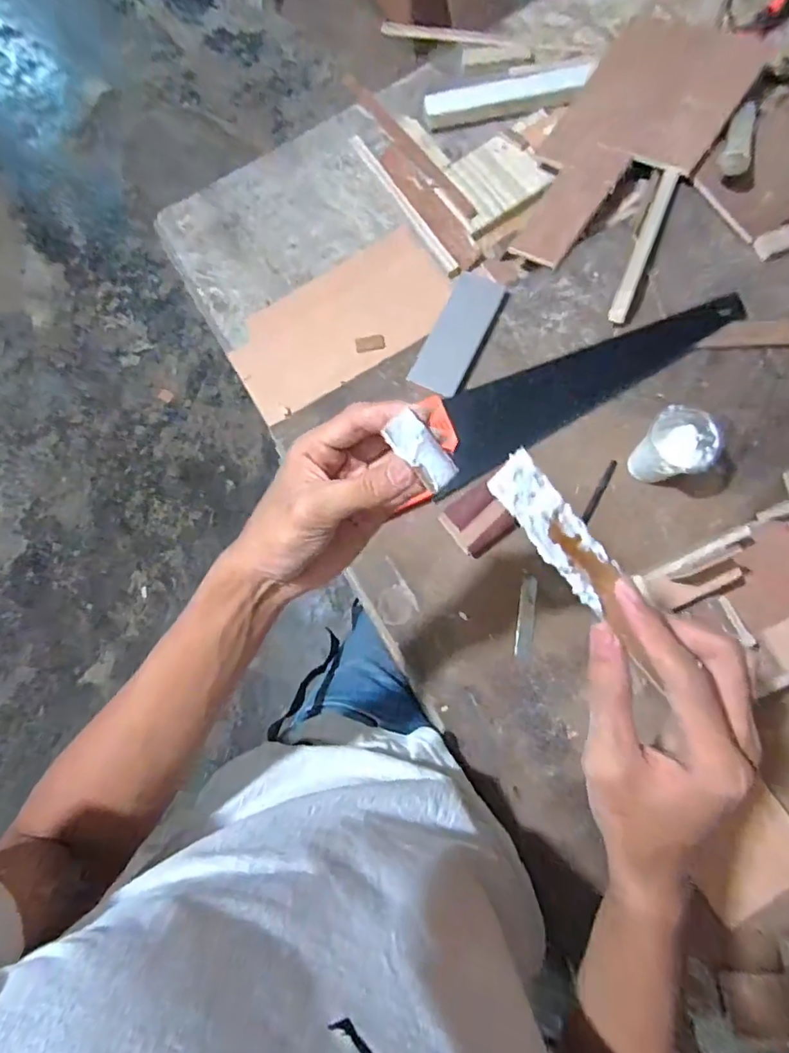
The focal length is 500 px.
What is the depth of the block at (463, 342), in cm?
63.9
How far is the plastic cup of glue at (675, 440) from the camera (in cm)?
55.9
